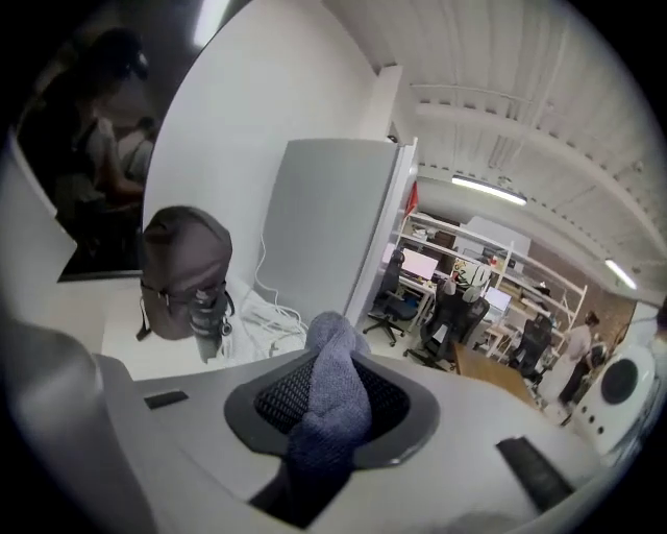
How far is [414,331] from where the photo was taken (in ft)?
7.49

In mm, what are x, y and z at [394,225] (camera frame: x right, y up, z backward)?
(196, 143, -486)

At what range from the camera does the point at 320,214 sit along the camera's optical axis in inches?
22.33

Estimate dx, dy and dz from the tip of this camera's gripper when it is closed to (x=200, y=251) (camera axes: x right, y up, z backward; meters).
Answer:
(-0.340, 0.099, -0.225)

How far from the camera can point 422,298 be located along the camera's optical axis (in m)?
2.41

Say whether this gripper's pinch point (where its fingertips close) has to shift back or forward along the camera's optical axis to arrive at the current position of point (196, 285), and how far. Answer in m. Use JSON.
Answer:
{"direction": "forward", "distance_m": 0.230}

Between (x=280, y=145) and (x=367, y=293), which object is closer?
(x=367, y=293)

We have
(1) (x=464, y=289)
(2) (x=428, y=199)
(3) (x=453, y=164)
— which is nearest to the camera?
(1) (x=464, y=289)

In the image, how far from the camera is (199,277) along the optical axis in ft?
1.12

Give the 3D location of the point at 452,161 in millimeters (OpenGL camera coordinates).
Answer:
(2020, 1857, -1989)

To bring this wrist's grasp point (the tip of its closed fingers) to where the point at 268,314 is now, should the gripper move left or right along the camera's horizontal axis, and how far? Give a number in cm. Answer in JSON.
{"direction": "left", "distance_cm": 24.2}

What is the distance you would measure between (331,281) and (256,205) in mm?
498

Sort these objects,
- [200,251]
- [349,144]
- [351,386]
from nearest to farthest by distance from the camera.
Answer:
[351,386]
[200,251]
[349,144]

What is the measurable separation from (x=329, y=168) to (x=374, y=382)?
2.082 ft

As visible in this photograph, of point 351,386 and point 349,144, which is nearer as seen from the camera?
point 351,386

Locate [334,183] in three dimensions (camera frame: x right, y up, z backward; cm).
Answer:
(-0.3, 31.5, -52.9)

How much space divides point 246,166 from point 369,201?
539 millimetres

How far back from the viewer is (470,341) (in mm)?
1065

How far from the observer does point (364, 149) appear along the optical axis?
0.47 m

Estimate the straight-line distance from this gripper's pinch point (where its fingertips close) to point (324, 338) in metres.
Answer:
0.003

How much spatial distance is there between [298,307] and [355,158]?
2.047 ft

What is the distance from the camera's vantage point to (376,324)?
2.09 m

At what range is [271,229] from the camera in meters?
0.68

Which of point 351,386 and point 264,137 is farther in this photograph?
point 264,137

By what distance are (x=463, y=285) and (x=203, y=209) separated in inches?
64.22

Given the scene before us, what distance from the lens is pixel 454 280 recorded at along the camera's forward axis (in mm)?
1081

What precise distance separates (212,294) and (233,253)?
1.439ft
